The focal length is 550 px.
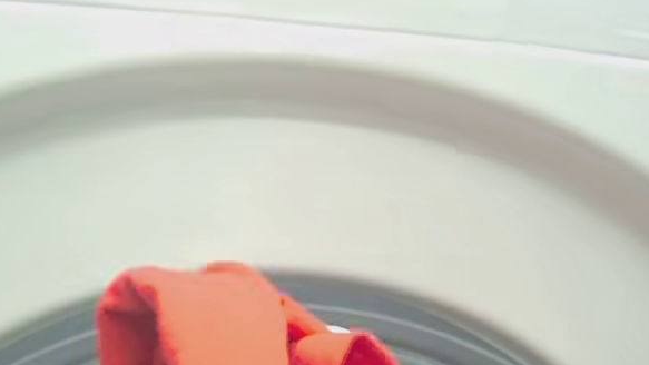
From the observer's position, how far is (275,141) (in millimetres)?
150

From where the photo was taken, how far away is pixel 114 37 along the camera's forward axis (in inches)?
5.34

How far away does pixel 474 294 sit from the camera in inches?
6.54

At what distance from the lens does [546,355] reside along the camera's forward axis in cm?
17.2

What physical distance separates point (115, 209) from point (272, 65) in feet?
0.183

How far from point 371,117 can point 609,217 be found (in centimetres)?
7.8

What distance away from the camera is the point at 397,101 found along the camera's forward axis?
0.157 metres

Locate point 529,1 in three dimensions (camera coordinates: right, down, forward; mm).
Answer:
(54, -48, 165)

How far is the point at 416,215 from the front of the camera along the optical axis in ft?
0.535

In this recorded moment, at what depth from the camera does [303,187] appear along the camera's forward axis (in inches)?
6.02

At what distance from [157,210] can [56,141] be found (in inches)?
1.23

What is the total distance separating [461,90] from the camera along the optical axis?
6.29 inches

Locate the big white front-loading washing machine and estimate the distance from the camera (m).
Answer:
[532,259], 0.171 m

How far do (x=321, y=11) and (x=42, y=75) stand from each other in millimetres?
72

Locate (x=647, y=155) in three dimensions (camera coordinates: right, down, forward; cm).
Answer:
(9.1, -0.7, 17.2)
